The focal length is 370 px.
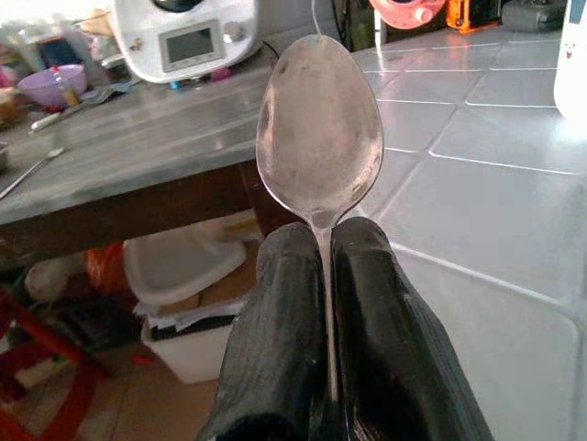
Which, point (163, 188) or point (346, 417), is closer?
point (346, 417)

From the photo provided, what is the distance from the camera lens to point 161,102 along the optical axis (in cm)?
63.7

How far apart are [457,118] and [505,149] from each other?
0.071 meters

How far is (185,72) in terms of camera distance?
26.84 inches

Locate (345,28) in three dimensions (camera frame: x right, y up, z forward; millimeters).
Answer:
(122, 423, 843)

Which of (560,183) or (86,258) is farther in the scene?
(86,258)

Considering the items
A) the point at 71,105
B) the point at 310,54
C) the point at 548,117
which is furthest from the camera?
the point at 71,105

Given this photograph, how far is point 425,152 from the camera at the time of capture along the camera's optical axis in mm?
282

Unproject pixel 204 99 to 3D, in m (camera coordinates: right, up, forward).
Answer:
(-0.141, 0.182, 0.588)

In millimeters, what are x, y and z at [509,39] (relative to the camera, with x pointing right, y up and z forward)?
(289, 232, 487)

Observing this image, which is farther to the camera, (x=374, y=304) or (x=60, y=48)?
(x=60, y=48)

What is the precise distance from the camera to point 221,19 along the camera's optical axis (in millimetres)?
683

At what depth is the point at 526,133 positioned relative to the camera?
0.884 feet

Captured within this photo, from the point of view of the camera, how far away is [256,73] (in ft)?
2.176

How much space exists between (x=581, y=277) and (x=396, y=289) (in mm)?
138

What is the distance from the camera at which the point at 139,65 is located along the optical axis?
696 millimetres

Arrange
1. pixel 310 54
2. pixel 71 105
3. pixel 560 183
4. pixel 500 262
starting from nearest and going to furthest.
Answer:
pixel 310 54 → pixel 500 262 → pixel 560 183 → pixel 71 105

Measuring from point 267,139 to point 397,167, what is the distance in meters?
0.172

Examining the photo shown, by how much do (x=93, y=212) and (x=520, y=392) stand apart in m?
0.430

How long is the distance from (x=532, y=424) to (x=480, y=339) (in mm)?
33

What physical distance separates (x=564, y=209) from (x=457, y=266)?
0.236ft

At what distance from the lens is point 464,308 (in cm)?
15.6

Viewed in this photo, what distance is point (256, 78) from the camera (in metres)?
0.624
